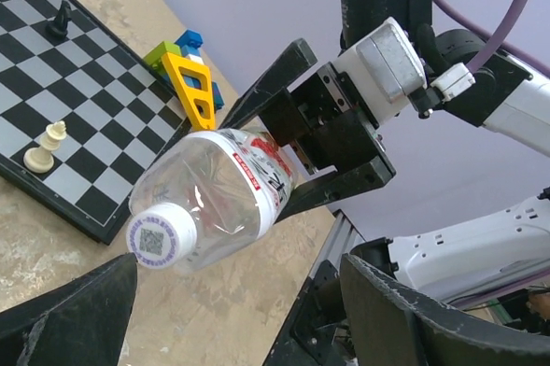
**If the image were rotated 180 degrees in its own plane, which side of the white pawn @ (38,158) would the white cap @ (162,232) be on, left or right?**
left

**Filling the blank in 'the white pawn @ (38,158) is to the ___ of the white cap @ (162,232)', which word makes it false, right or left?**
right

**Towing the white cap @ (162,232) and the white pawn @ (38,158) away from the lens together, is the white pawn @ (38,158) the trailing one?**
no

